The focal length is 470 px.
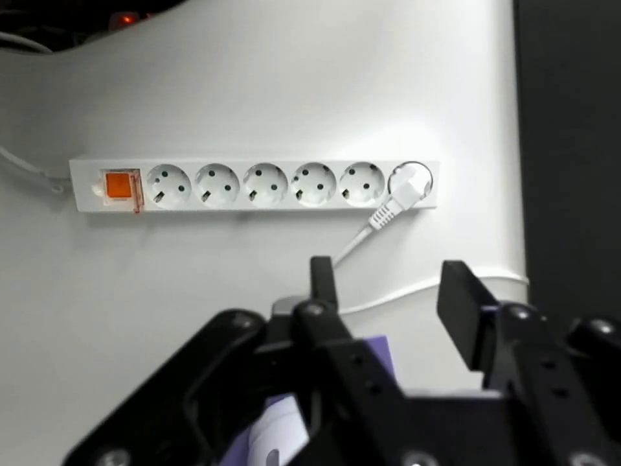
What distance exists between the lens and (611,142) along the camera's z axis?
0.454 m

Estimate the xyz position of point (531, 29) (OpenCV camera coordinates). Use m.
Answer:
(0.193, -0.178, 0.420)

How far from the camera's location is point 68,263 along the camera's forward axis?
48.1 centimetres

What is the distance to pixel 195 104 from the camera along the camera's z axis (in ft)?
1.425

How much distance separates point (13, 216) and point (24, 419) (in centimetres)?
24.8

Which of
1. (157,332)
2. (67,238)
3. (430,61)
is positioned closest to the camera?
(430,61)

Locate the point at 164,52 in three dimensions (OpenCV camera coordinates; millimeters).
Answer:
(-128, -159, 418)

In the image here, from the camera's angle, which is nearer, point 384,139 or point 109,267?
point 384,139

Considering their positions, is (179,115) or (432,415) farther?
(179,115)

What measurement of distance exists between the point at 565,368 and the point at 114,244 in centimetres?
45.5

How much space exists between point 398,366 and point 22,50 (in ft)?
1.592

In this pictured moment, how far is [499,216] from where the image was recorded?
0.485 meters

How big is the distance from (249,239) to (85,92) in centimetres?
20.2

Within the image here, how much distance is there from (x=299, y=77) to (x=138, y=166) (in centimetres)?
16.4

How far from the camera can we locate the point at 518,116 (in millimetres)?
449

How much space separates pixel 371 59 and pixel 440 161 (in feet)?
0.384

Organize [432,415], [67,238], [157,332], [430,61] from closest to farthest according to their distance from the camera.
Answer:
[432,415]
[430,61]
[67,238]
[157,332]

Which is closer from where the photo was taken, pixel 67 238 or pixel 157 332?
pixel 67 238

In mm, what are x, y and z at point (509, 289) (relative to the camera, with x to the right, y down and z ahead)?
(213, 60, 512)

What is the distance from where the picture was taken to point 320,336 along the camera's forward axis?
112mm

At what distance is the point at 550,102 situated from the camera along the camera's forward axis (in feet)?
1.447

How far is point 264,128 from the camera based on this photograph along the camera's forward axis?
445mm

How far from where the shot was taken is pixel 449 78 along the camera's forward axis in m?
0.437
